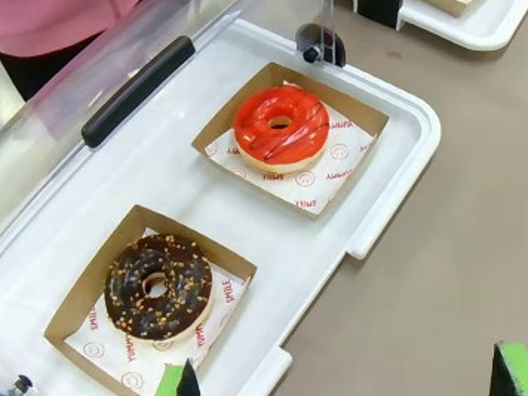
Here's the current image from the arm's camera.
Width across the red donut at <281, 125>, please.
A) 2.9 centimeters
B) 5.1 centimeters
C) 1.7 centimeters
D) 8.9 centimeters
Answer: D) 8.9 centimeters
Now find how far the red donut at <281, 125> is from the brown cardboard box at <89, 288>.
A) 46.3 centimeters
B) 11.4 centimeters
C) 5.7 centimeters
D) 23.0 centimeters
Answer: D) 23.0 centimeters
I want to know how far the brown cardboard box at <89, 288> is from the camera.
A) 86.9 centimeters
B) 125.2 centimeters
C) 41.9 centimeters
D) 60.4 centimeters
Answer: C) 41.9 centimeters
